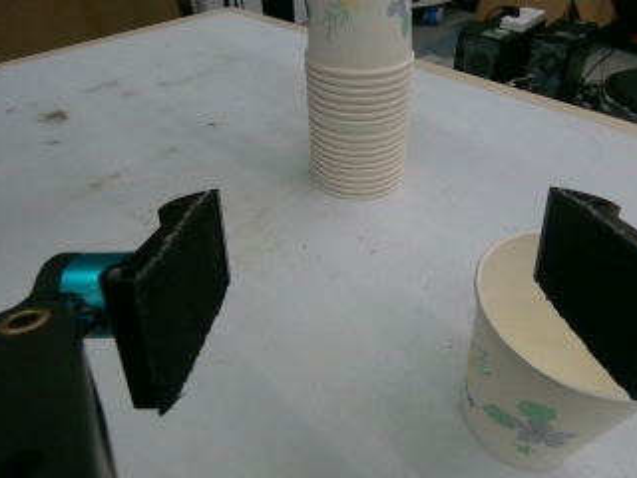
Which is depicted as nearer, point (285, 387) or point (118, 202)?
point (285, 387)

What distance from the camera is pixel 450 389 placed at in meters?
0.20

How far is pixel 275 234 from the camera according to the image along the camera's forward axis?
293 millimetres

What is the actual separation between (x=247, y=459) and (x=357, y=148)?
194mm

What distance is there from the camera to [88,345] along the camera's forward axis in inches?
9.21

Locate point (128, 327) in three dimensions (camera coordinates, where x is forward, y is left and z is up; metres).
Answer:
(0.072, 0.031, -0.014)

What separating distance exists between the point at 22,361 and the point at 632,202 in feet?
1.20

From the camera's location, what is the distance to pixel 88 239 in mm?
296

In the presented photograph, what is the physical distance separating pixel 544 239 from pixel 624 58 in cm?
269.8

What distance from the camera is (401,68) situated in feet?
0.87

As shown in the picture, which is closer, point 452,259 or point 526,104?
point 452,259

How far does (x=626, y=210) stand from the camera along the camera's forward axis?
296 millimetres

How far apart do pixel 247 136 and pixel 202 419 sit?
0.854 ft

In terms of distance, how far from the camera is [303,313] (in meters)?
0.24

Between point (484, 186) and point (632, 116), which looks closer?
point (484, 186)

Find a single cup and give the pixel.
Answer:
[564, 367]

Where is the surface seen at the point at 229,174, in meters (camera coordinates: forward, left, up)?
(0.349, 0.070, 0.051)

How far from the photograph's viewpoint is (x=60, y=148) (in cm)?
38.8
